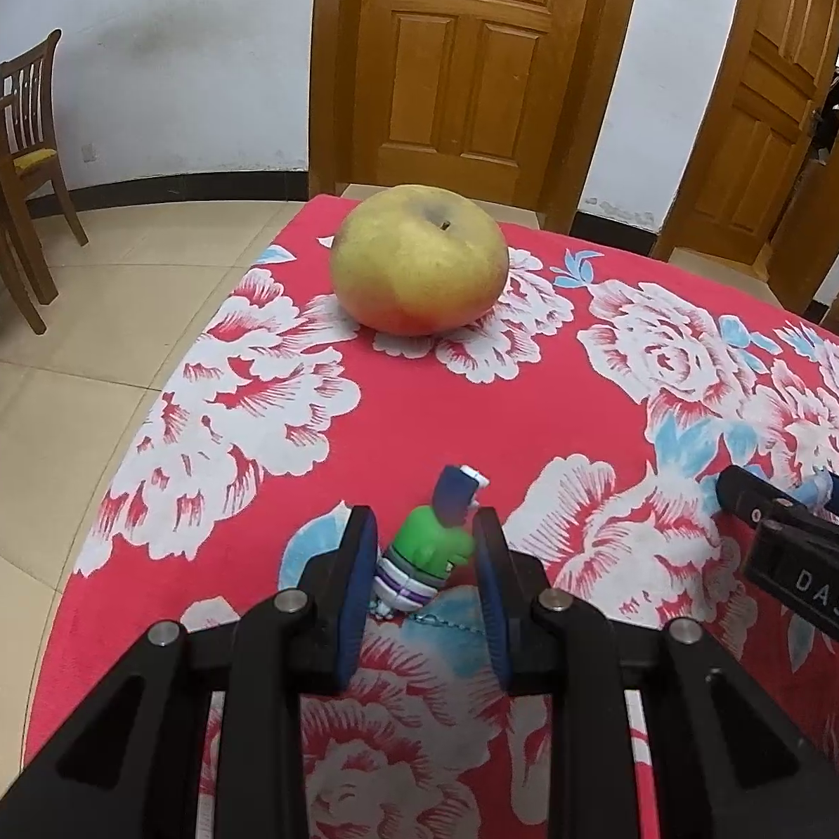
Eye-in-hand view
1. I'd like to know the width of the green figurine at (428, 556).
I'd say 2.1 centimeters.
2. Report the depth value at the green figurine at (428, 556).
The camera is 11.7 centimeters from the green figurine at (428, 556).
